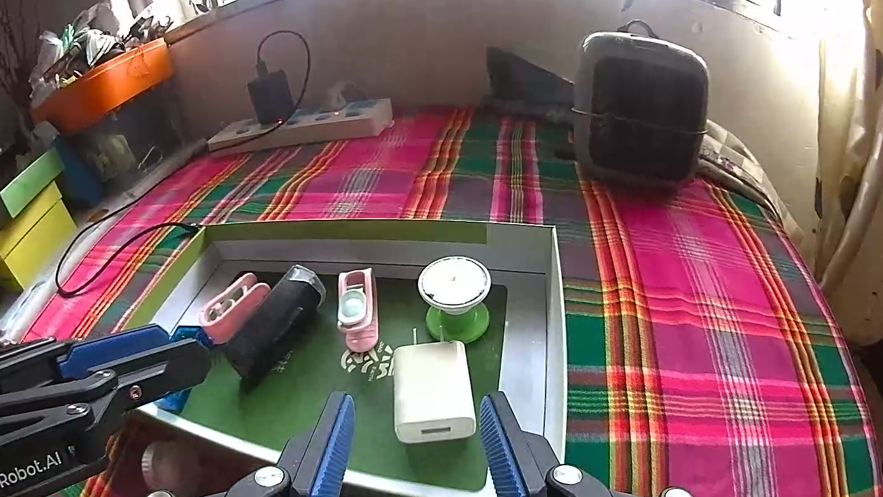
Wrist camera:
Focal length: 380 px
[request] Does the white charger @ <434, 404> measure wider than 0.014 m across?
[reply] yes
